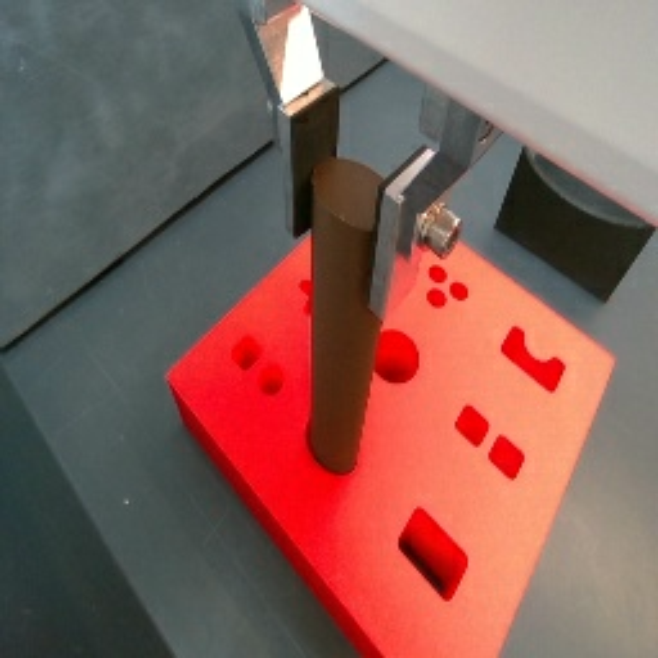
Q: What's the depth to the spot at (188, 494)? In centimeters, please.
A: From where the picture was taken, the spot at (188, 494) is about 28.3 cm away.
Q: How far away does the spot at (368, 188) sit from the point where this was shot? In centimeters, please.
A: In camera coordinates, the spot at (368, 188) has a depth of 14.6 cm.
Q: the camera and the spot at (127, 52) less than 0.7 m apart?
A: yes
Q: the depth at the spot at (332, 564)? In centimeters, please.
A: The estimated depth of the spot at (332, 564) from the camera is 22.0 cm.
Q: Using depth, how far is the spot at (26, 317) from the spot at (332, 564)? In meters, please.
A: The spot at (26, 317) and the spot at (332, 564) are 0.299 m apart.
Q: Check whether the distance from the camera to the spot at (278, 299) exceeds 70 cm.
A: no
